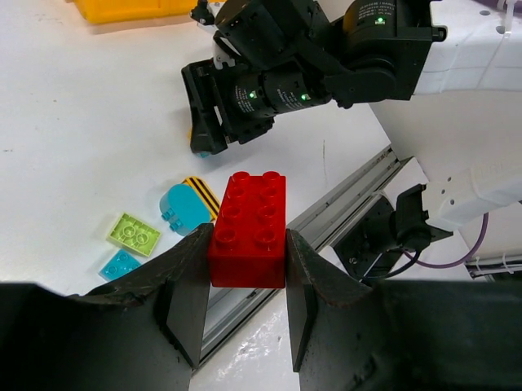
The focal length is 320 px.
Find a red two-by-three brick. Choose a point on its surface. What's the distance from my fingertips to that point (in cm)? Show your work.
Where the fingertips would meet: pixel (248, 234), depth ≈ 14.9 cm
Red two-by-three brick: pixel (249, 218), depth ≈ 14.4 cm
Ahead = object depth - fingertip depth = 14.4 - 14.9 = -0.5 cm
Right of the fingertips ≈ 0.1 cm
Down from the fingertips ≈ -0.8 cm
Distance = √(ahead² + right² + down²) = √((-0.5)² + 0.1² + (-0.8)²) = 0.9 cm
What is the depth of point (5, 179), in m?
0.313
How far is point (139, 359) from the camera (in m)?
0.063
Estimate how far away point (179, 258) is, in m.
0.100
